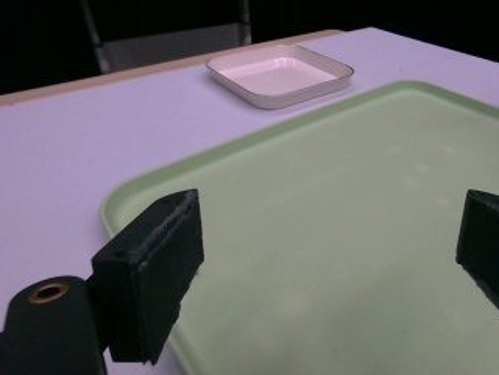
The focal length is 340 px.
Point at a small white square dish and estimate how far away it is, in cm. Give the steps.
Location: (279, 75)
Opposite edges: (225, 85), (347, 65)
Size in the image = √((347 - 225)² + (85 - 65)²) = 124 px
True size ≈ 16.1 cm
Depth = focal length × true size / size in the image = 340 × 16.1 / 124 = 44.1 cm
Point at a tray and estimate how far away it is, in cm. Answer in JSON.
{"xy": [334, 292], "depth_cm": 19.2}
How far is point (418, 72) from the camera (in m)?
0.483
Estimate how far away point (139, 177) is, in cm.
25.1
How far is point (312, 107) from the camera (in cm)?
38.3
